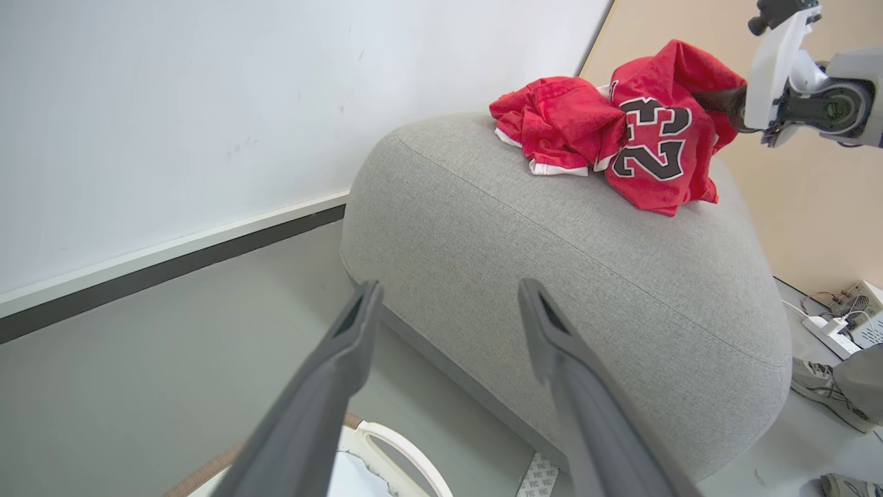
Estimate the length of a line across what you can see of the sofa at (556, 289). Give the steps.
Actual size ≈ 54.8 cm
Edge pixels: (340, 244), (791, 339)
Size in pixels = √((791 − 340)² + (339 − 244)²) = 461 px
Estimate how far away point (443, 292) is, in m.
0.414
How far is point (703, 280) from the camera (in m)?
0.327
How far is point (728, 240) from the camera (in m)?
0.395
